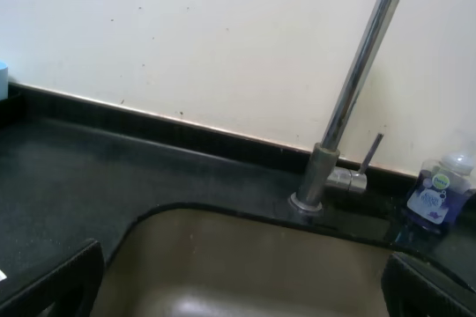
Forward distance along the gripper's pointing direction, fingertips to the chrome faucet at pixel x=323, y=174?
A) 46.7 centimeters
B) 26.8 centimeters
B

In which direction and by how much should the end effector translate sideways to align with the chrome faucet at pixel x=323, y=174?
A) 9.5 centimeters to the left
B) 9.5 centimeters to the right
B

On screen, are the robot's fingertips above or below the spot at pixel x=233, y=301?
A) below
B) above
B

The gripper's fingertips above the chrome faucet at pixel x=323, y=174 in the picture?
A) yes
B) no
B

